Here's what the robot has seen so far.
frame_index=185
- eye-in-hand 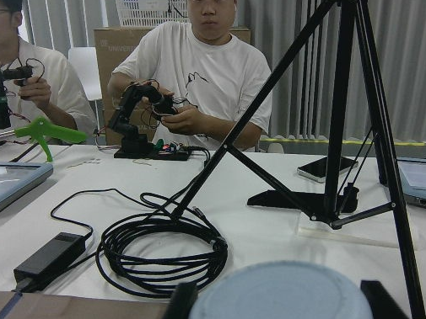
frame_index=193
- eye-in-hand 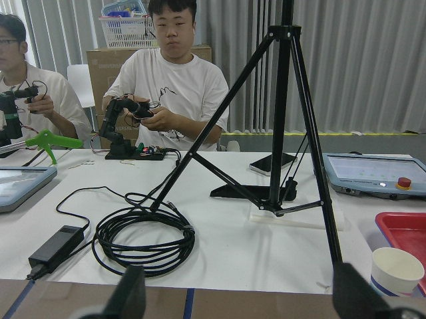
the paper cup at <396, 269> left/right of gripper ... right
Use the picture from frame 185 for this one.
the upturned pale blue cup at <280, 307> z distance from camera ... 123 mm
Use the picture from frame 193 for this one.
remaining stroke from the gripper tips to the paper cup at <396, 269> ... 290 mm
